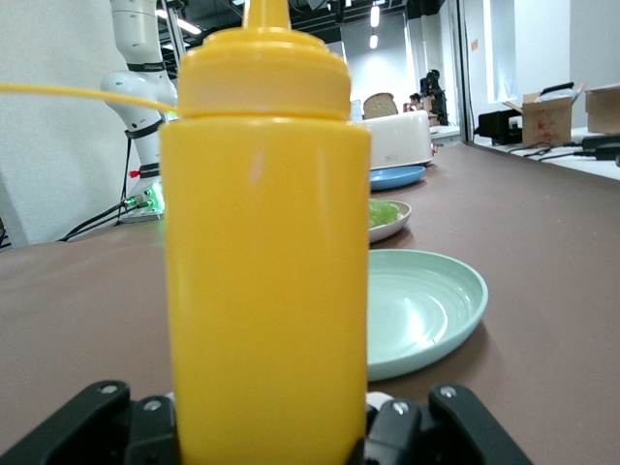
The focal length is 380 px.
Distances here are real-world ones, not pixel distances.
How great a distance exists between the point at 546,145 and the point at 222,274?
51.11 inches

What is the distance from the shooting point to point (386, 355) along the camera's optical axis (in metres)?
0.247

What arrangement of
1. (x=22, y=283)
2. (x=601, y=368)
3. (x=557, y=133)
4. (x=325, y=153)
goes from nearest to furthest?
(x=325, y=153)
(x=601, y=368)
(x=22, y=283)
(x=557, y=133)

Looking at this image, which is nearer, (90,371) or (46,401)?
(46,401)

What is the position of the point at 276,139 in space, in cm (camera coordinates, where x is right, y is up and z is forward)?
(-0.7, 1.7, 6.9)

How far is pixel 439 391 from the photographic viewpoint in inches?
3.98

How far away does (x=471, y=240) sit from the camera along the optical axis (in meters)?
0.450

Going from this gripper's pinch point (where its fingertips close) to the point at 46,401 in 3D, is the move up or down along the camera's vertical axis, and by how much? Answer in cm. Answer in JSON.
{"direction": "down", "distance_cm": 6.3}

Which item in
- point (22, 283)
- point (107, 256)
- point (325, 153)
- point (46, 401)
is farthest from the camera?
point (107, 256)

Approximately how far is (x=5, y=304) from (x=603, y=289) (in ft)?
2.267

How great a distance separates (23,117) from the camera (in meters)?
1.012

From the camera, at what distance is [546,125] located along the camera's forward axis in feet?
3.707

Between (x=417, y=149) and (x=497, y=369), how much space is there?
962mm

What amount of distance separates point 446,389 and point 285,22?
10.1cm

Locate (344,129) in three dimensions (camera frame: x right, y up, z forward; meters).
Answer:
(0.006, 0.021, 0.076)

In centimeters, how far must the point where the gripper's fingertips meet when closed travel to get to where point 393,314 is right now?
15.4

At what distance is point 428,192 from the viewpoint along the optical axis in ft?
2.488

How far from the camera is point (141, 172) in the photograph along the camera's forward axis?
42.50 inches

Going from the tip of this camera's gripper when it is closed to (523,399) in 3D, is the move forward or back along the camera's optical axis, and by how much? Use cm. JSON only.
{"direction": "forward", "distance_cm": 3.4}

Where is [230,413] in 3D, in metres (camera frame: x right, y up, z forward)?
(-0.017, -0.037, 0.078)

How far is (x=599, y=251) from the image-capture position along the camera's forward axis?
0.359m

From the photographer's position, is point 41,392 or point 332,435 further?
point 41,392

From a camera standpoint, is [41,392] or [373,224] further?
[373,224]

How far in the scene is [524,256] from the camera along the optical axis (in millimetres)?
378

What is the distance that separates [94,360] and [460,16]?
1760 millimetres

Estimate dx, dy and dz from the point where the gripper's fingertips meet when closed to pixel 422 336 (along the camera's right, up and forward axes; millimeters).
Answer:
(88, -11, 96)

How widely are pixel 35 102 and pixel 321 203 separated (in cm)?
131.0
